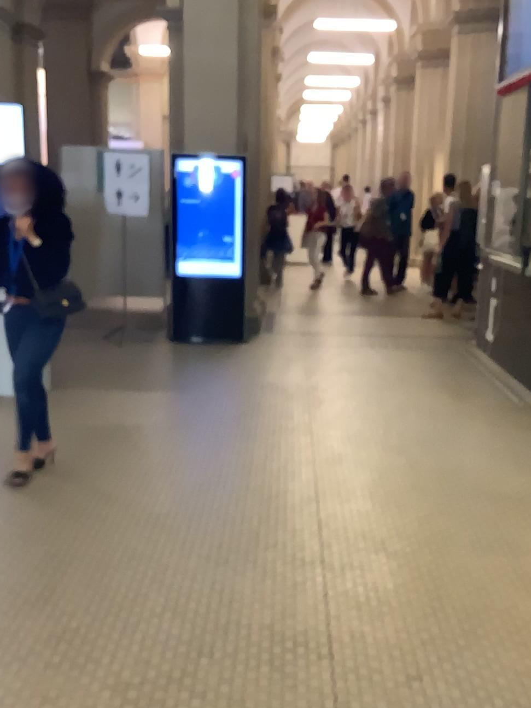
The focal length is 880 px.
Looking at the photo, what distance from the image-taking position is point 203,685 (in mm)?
2669

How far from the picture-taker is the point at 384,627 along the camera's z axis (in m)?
3.05

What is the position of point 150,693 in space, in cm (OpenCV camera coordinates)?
(-34, 102, 262)

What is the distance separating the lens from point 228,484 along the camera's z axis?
177 inches

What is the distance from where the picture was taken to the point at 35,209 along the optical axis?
447cm

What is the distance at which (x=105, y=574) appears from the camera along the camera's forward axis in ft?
11.3

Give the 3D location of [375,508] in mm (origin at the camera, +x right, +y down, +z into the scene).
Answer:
(527, 741, 4181)

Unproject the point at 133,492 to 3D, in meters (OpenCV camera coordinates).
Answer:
(-0.65, 0.69, 4.37)

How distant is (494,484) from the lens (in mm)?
4508

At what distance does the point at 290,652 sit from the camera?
2.87 metres

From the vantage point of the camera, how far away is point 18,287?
4557 mm

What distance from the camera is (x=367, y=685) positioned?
106 inches
